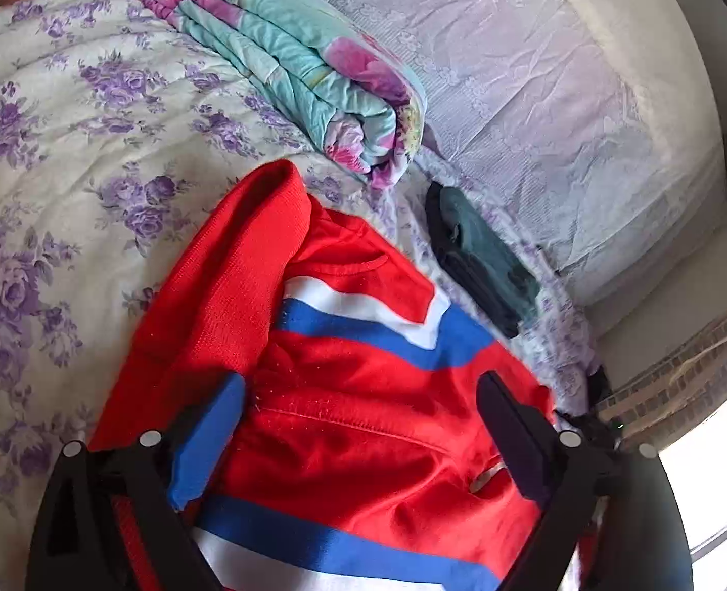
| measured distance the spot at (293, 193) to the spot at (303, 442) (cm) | 11.7 |
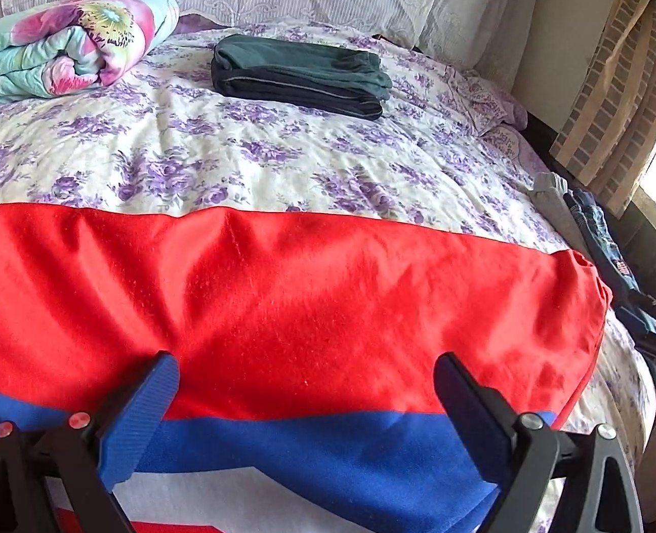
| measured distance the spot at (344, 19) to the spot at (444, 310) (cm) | 71.5 |
